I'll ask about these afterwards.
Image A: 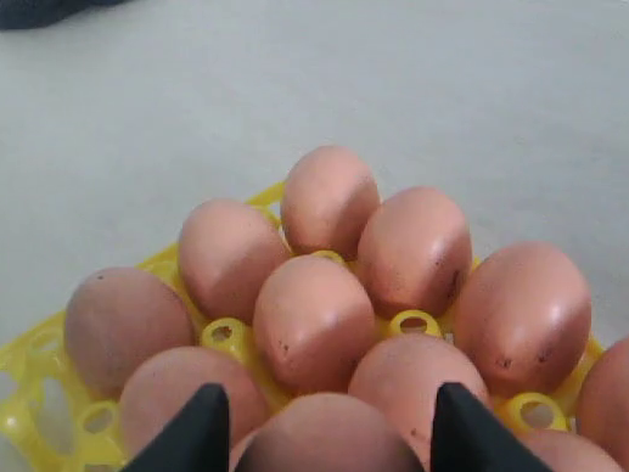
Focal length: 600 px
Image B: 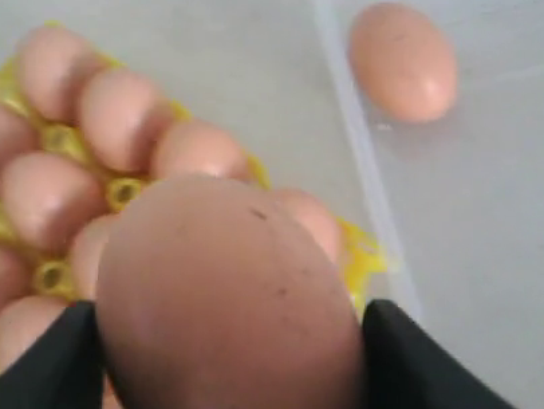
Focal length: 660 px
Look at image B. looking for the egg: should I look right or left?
right

